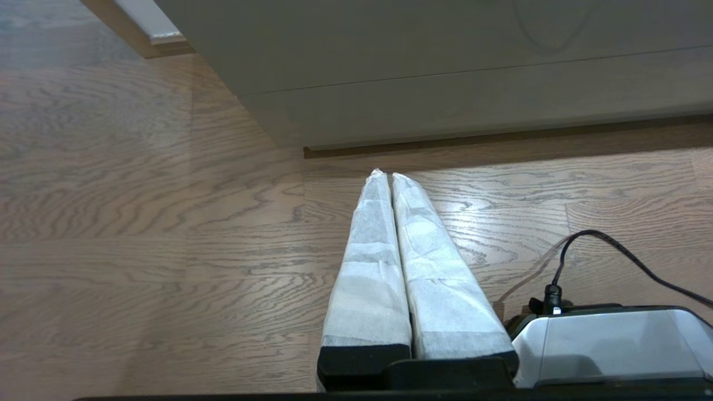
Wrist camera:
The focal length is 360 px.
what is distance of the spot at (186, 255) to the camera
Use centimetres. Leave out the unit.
90.3
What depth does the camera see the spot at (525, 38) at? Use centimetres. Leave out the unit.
48.8
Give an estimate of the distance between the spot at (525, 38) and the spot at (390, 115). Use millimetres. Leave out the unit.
270
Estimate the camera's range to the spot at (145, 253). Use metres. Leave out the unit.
0.914
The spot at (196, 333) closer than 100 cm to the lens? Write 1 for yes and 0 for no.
1
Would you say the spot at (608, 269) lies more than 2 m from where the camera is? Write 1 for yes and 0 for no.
0
